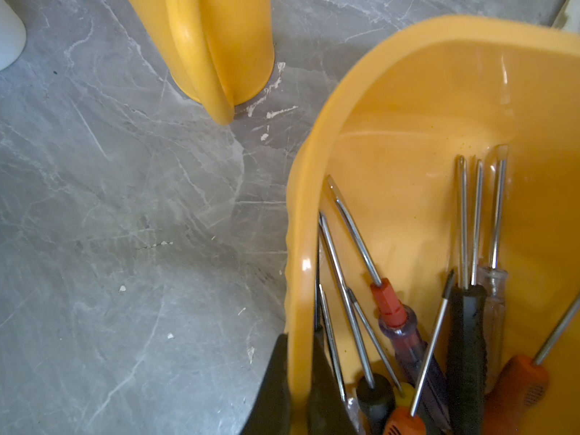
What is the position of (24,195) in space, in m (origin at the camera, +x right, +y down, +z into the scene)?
(-0.204, -0.016, 0.189)

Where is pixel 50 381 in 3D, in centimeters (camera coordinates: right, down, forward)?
(-16.3, 10.4, 17.0)

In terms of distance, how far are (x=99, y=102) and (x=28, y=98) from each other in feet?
0.19

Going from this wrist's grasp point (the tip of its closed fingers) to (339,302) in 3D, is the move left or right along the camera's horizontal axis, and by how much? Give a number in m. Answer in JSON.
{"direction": "right", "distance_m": 0.027}

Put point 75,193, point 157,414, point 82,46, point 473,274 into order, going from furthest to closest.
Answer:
point 82,46, point 75,193, point 157,414, point 473,274

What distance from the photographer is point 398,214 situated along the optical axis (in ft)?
0.48

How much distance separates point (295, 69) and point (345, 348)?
0.21m

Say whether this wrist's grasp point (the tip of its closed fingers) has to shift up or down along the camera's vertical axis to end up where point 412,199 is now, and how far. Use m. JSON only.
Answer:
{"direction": "up", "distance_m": 0.058}

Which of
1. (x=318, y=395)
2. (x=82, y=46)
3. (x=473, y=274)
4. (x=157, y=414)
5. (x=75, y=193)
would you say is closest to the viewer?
(x=318, y=395)

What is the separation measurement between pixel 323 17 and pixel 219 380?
30.2cm

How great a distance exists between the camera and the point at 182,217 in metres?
0.19

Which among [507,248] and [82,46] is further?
[82,46]

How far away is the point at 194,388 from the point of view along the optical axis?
0.17 m

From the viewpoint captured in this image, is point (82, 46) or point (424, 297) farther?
point (82, 46)

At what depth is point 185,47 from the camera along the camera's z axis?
11.1 centimetres

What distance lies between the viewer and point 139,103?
205 mm

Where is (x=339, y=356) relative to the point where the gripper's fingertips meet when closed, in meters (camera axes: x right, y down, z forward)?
(0.027, 0.028, 0.047)

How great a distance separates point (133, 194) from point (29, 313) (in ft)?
0.34

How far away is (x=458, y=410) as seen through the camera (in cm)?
13.6

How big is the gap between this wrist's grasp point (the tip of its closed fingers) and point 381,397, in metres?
0.08

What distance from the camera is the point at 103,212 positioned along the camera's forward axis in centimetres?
18.9

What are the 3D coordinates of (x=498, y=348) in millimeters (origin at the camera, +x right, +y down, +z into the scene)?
(129, 75, 150)

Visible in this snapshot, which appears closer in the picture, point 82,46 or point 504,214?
point 504,214

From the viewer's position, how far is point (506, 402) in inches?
5.45

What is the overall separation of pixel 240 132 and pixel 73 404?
215 mm

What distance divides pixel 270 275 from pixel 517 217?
164 mm

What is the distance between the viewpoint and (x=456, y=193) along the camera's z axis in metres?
0.15
